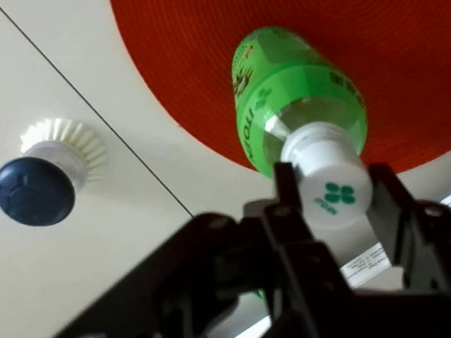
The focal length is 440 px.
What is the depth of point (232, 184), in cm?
40.9
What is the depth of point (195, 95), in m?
0.373
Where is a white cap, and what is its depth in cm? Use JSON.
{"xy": [332, 172], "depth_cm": 16.1}
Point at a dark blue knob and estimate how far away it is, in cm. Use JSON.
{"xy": [32, 183], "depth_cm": 31.7}
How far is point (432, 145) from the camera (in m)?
0.395
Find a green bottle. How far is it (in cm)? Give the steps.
Position in the image: (302, 121)
Edge pixels: (239, 134), (367, 120)
Apparent span = √((367 - 239)² + (134 - 120)²) = 129 px
Actual span ≈ 6.3 cm
Distance = focal length · actual span / apparent span = 440 · 6.3 / 129 = 21.5 cm
